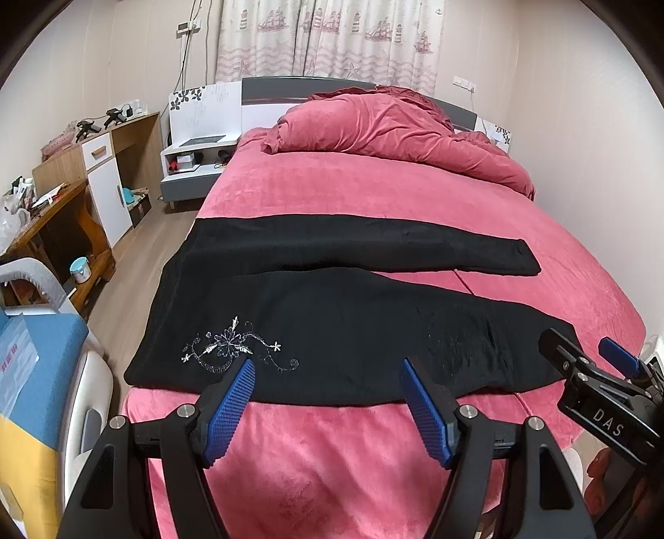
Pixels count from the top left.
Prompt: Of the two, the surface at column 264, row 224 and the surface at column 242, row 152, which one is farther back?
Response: the surface at column 242, row 152

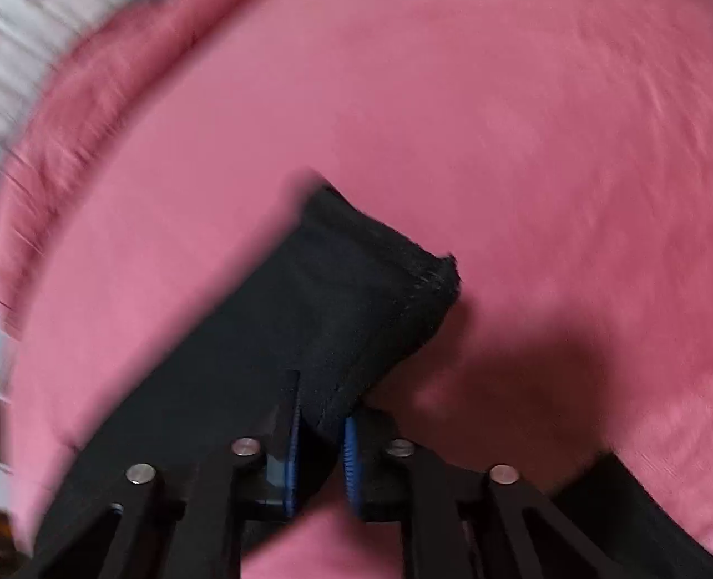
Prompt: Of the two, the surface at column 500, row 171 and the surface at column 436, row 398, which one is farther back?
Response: the surface at column 500, row 171

